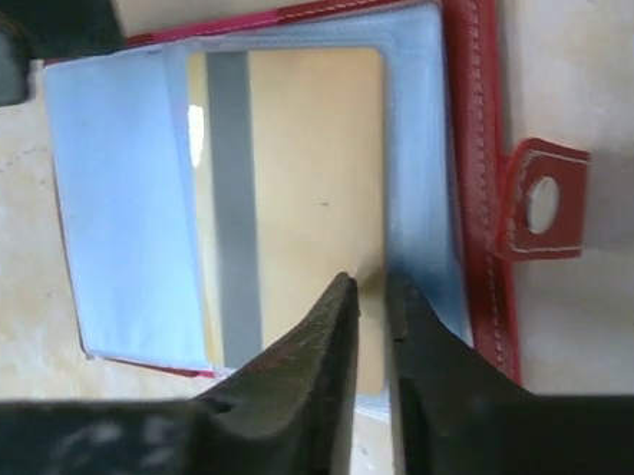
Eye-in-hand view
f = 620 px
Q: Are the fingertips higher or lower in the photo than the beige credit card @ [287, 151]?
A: lower
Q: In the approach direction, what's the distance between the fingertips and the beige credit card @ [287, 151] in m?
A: 0.033 metres
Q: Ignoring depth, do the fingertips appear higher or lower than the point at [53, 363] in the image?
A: higher
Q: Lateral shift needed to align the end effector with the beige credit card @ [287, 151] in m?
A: left 0.023 metres
